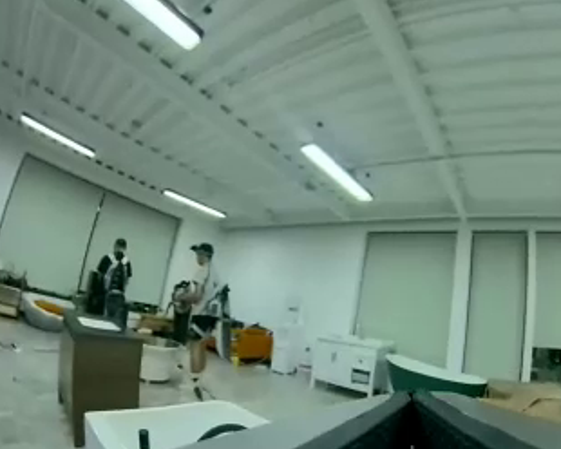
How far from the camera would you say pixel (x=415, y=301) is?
About 343.0cm.
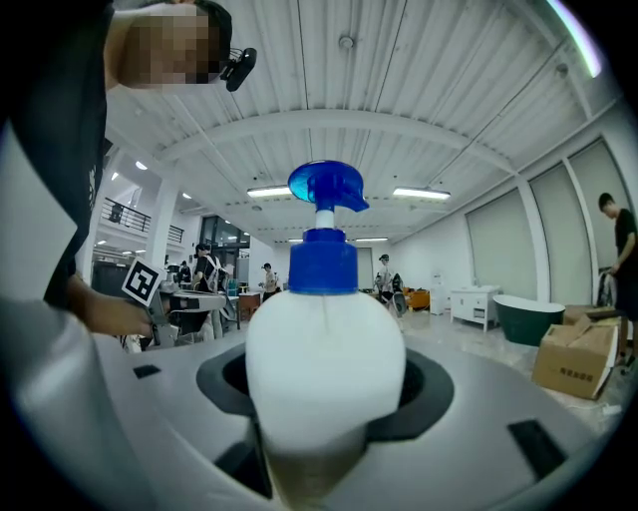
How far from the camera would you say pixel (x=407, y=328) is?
About 276.3cm.
